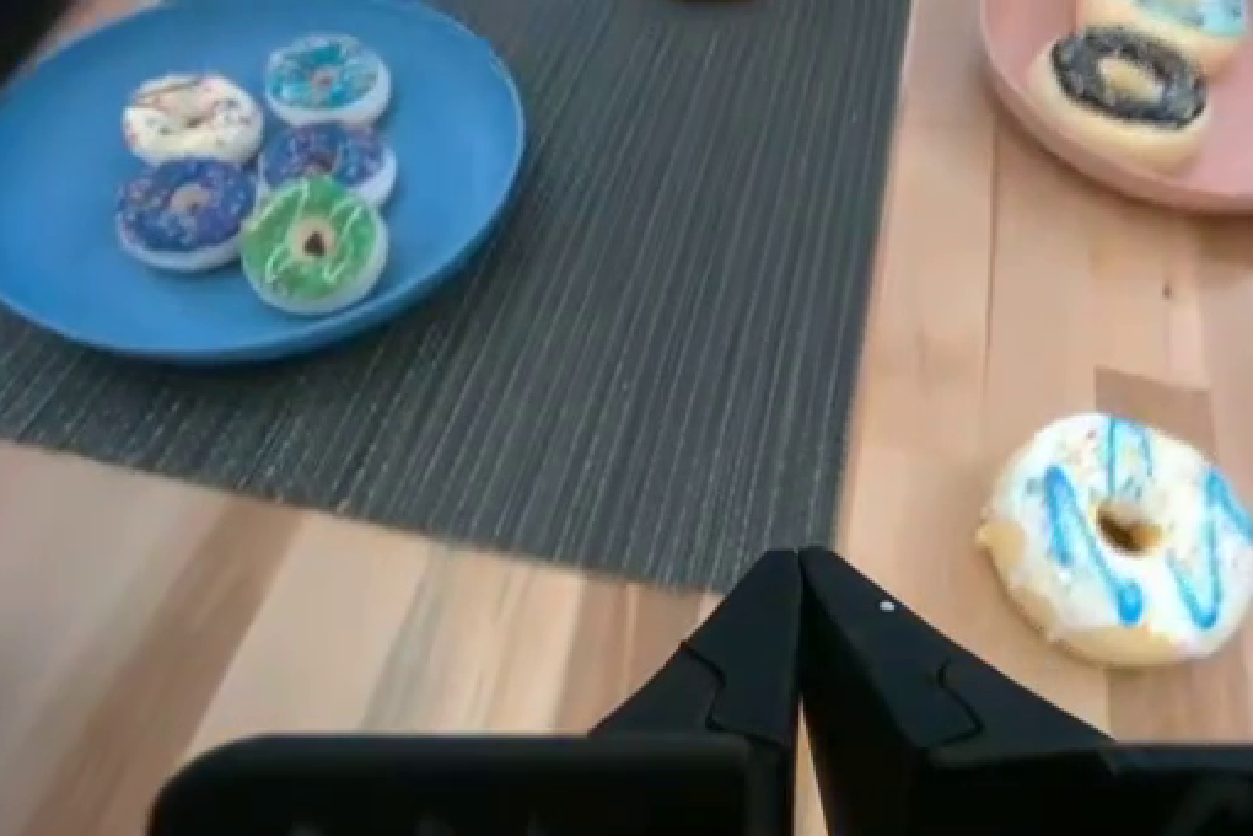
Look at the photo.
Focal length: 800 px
Query: Would a hand coming straight in from the right edge of the frame pass the tiny green donut at pixel column 313, row 249's horizontal position before reaching the cream donut at pixel column 1121, row 539's?
Result: No
Query: Moving from the cream donut at pixel column 1121, row 539 to the bright blue donut at pixel column 197, row 224, does the horizontal pixel coordinate increase?
Result: No
Query: On a crowded shelf, which would be easier to squeeze into a gap, the bright blue donut at pixel column 197, row 224 or the cream donut at pixel column 1121, row 539?
Result: The bright blue donut
Query: Which would leave less of the scene visible when the robot holds it up to its camera, the cream donut at pixel column 1121, row 539 or the bright blue donut at pixel column 197, row 224?
Result: The cream donut
Query: If the photo were flipped upside down, which of the cream donut at pixel column 1121, row 539 or the tiny green donut at pixel column 313, row 249 would end up nearer the top edge?
Result: The cream donut
